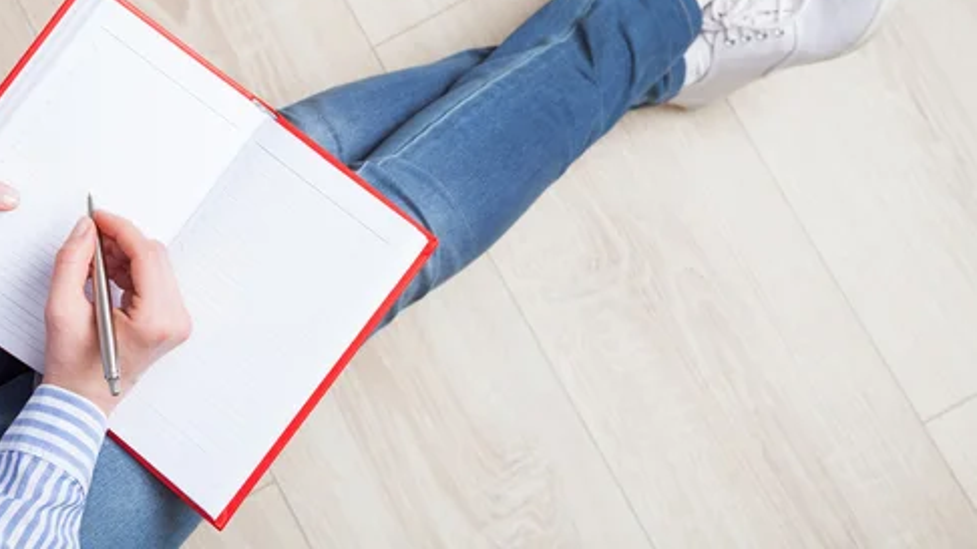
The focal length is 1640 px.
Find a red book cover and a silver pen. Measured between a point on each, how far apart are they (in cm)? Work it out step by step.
Red book cover: pixel (288, 127), depth: about 104.4 cm
Silver pen: pixel (103, 310), depth: about 99.2 cm
Gap across the image: about 15.5 cm
Depth gap = 104.4 - 99.2 = 5.2 cm
Straight-line distance = sqrt(gap across the image^2 + depth gap^2) = sqrt(15.5^2 + 5.2^2) = 16.3 cm
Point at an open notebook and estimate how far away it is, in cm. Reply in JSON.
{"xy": [210, 214], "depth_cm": 105.4}
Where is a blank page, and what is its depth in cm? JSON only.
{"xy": [264, 310], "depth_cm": 105.6}
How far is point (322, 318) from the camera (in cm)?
105.4
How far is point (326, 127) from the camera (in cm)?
120.6
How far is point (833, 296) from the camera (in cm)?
142.3
